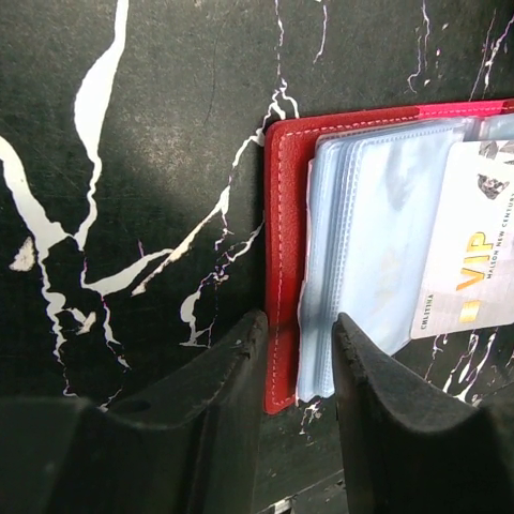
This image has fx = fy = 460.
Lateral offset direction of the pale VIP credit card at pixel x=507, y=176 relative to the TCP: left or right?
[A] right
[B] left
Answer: A
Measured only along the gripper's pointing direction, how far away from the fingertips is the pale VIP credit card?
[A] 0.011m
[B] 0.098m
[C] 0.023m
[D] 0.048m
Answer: D
